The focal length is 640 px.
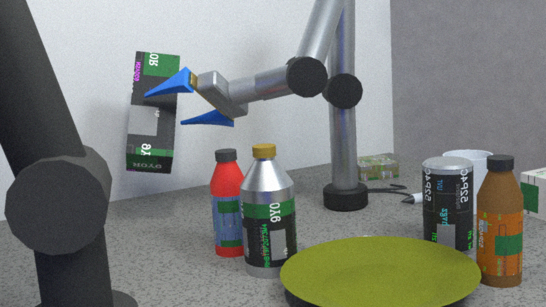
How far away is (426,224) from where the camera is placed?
85.6cm

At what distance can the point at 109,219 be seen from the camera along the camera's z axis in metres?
1.101

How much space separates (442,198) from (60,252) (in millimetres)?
480

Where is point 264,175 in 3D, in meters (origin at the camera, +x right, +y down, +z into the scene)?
(-0.010, 0.027, 0.791)

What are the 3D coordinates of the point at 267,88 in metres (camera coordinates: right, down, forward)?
(-0.008, -0.095, 0.936)

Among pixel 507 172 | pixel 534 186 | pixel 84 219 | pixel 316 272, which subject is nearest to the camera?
pixel 84 219

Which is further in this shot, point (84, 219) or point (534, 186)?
point (534, 186)

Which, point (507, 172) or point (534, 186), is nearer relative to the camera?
point (507, 172)

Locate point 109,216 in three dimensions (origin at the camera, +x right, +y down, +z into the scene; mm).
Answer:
(-286, 111, 1119)

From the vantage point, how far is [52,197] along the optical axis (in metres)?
0.590

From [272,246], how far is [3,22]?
405 millimetres

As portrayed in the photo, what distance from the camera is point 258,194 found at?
0.785m

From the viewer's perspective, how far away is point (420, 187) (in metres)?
1.178

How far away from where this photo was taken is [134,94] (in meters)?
1.004

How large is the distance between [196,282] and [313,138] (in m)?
0.638

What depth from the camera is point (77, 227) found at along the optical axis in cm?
60.0

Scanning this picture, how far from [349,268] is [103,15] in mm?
663

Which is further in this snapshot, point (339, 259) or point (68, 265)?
point (339, 259)

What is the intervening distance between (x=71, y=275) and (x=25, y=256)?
1.206ft

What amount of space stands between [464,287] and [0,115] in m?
0.511

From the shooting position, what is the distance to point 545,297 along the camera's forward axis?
2.324 ft

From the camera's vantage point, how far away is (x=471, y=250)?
2.813ft

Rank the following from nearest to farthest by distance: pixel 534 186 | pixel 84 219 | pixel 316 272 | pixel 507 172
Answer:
pixel 84 219 → pixel 507 172 → pixel 316 272 → pixel 534 186
